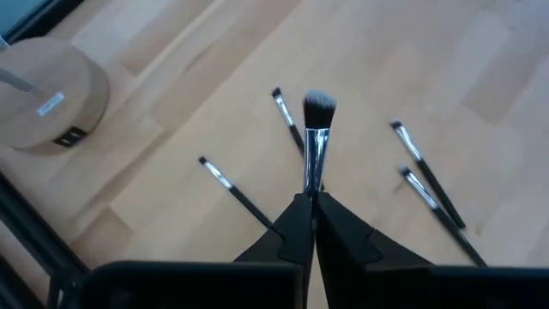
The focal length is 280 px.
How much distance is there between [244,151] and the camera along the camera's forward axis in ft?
1.04

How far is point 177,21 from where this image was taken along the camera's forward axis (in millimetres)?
367

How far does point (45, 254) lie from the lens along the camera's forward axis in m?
0.28

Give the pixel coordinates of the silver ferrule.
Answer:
(312, 182)

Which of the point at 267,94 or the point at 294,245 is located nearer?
the point at 294,245

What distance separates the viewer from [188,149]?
32.1 centimetres

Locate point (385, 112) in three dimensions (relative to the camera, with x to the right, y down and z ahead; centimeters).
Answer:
(12.6, -5.2, 32.3)

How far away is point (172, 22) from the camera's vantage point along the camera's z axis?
0.37 metres

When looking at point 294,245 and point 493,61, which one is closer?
point 294,245

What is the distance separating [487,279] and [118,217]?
34.2 centimetres

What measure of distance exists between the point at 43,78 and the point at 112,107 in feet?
0.25

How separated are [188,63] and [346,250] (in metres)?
0.34

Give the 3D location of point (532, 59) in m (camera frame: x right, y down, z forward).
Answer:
(0.308, -0.118, 0.332)

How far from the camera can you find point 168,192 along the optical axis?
0.31 metres

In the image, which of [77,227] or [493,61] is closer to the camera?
[77,227]

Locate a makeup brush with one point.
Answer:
(315, 141)

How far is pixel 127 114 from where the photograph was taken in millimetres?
336

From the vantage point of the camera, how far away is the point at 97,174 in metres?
0.32

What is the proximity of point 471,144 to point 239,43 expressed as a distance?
11.82 inches
